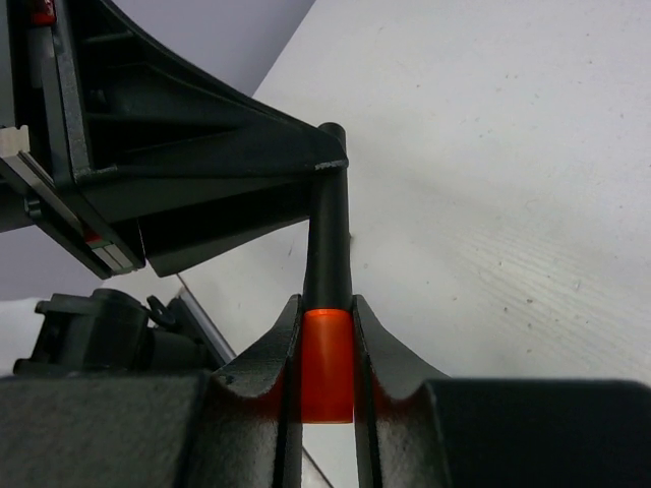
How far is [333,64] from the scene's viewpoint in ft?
1.630

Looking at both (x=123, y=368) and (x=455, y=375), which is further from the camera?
(x=123, y=368)

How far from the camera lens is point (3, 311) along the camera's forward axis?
0.304 metres

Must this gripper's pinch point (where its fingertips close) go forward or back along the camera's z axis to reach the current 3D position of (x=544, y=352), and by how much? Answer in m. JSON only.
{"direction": "forward", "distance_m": 0.092}

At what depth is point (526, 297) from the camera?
26.0 cm

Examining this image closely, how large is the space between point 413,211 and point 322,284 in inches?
8.76

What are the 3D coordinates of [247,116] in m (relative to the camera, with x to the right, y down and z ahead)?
(-0.029, -0.046, 0.136)

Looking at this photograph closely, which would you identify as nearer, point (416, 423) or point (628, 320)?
point (416, 423)

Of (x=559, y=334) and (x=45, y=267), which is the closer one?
(x=559, y=334)

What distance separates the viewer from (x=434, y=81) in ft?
1.255

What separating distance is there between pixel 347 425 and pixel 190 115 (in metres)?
0.249

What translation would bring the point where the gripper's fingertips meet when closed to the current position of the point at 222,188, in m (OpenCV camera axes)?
(-0.034, -0.038, -0.021)

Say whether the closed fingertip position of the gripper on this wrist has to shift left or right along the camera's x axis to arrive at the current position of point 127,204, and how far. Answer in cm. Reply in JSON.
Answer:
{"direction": "left", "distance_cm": 5.9}

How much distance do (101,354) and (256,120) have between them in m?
0.268

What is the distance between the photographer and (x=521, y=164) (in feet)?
0.975

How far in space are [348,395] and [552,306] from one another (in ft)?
0.613

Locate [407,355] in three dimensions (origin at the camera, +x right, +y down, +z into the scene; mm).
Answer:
(17, 24, 93)

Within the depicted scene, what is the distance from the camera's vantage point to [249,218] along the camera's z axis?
0.513 feet

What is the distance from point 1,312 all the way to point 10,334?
0.066 feet

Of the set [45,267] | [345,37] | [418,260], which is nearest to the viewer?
[418,260]

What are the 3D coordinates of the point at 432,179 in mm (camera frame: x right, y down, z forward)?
(84, -60, 340)

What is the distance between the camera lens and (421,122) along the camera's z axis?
0.372 m

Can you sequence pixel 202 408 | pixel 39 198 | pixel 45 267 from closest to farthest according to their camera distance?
1. pixel 202 408
2. pixel 39 198
3. pixel 45 267

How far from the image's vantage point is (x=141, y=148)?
12.4cm

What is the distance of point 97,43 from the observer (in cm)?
12.9

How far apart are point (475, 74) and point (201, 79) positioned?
11.71 inches

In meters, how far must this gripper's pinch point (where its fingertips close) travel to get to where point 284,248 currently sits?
0.274
